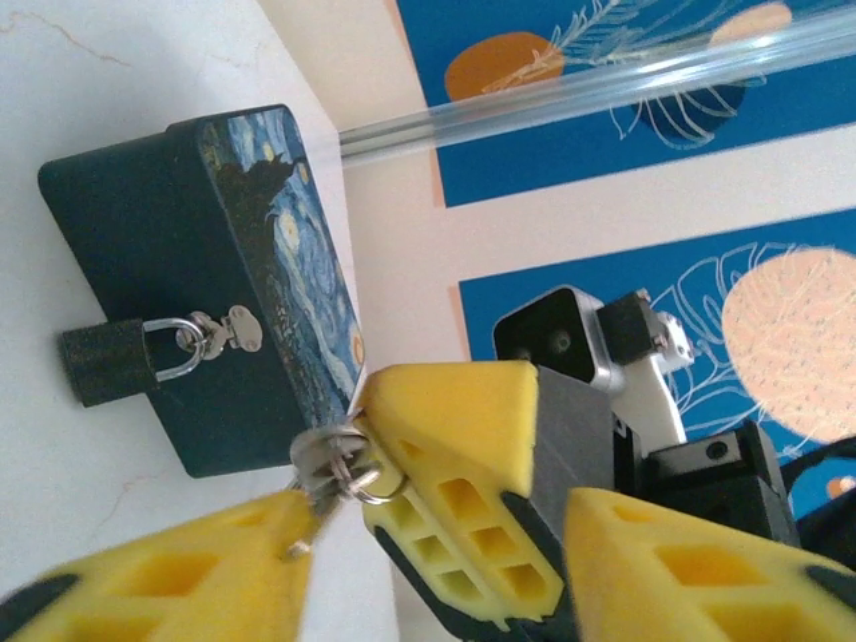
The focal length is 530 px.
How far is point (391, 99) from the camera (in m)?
0.715
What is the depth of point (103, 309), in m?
0.235
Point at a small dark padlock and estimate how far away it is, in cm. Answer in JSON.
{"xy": [99, 361], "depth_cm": 20.8}
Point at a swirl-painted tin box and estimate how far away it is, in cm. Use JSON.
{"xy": [201, 268], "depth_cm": 22.2}
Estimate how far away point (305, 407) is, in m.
0.254
